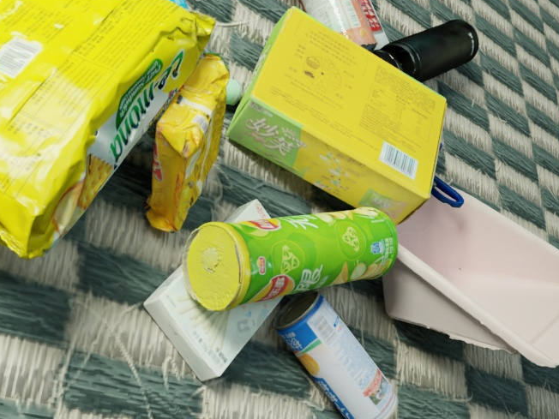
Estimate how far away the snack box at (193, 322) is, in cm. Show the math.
Opposite edges: (268, 214), (157, 325)
True span across the view ≈ 13.9 cm
Span in pixels = √((268 - 157)² + (325 - 214)²) = 157 px
Focal length ≈ 790 px
Depth = focal length · true span / span in pixels = 790 · 13.9 / 157 = 69.9 cm
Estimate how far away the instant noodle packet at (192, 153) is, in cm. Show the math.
Opposite edges: (202, 55), (172, 232)
True span across the view ≈ 15.2 cm
Span in pixels = √((202 - 172)² + (232 - 55)²) = 180 px
Depth = focal length · true span / span in pixels = 790 · 15.2 / 180 = 66.7 cm
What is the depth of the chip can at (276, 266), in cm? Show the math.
Opposite edges: (183, 270), (397, 248)
True span across the view ≈ 19.3 cm
Span in pixels = √((397 - 183)² + (270 - 248)²) = 215 px
Depth = focal length · true span / span in pixels = 790 · 19.3 / 215 = 70.9 cm
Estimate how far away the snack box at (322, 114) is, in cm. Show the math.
Opposite edges: (252, 72), (435, 172)
True span across the view ≈ 22.0 cm
Span in pixels = √((435 - 252)² + (172 - 72)²) = 209 px
Depth = focal length · true span / span in pixels = 790 · 22.0 / 209 = 83.2 cm
